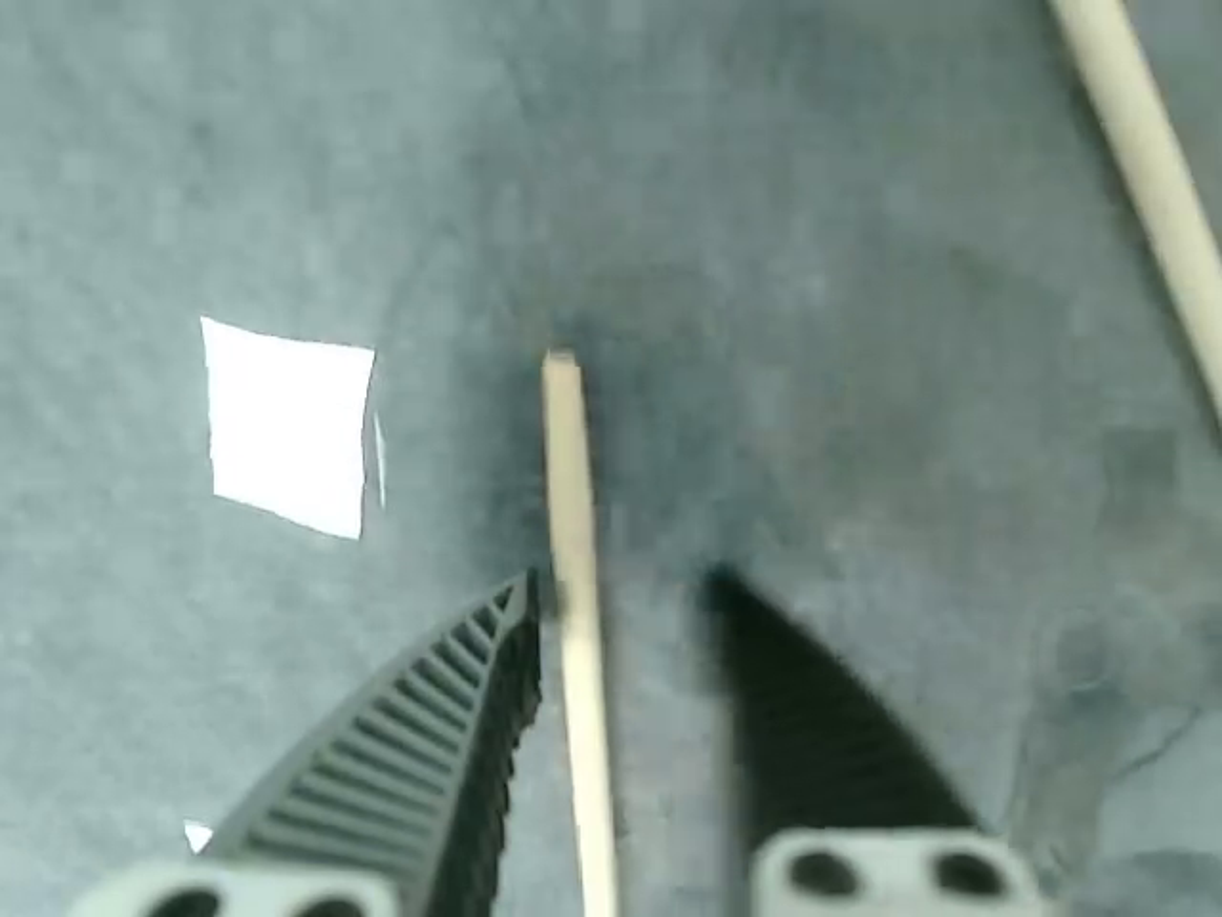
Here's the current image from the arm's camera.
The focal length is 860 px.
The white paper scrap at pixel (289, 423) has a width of 2.0 centimeters.
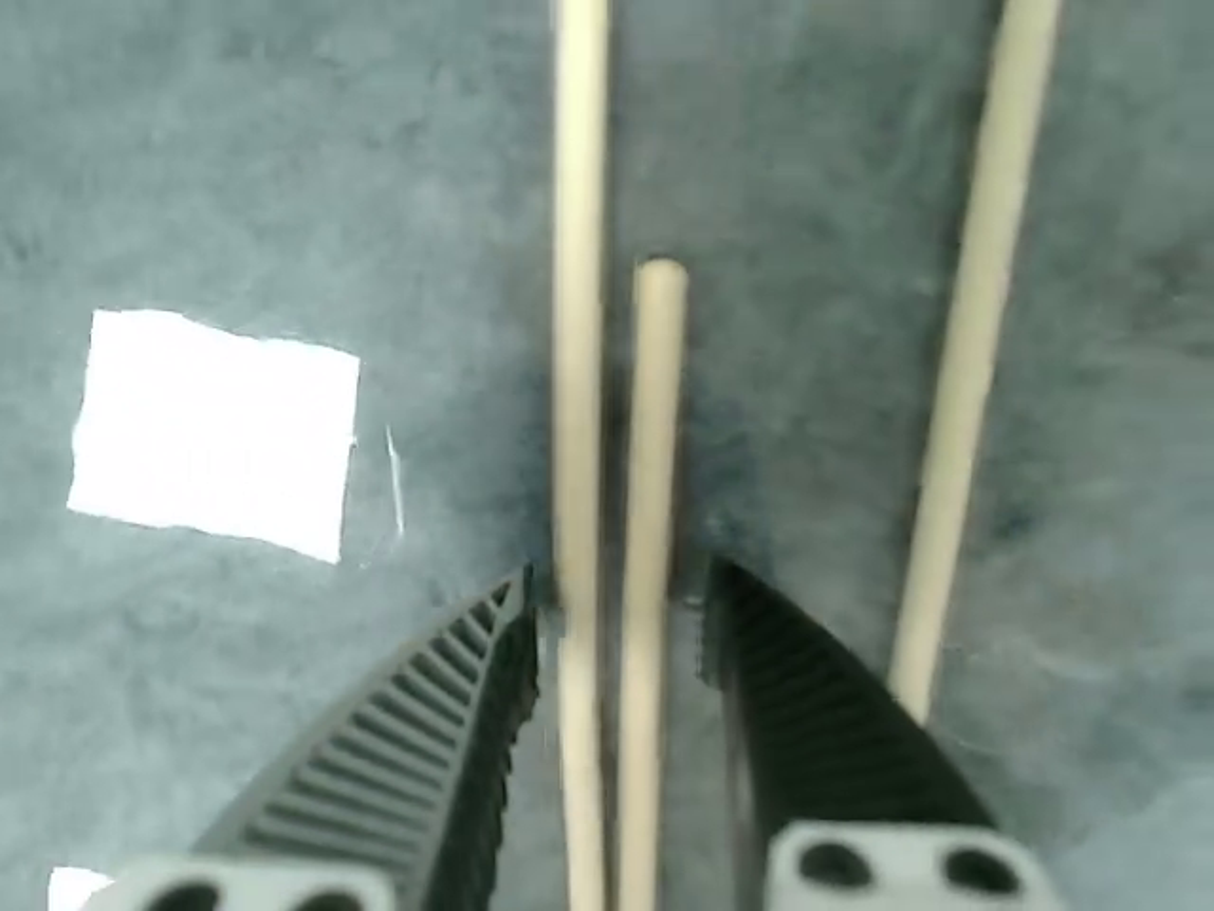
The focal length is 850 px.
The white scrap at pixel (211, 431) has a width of 3.3 centimeters.
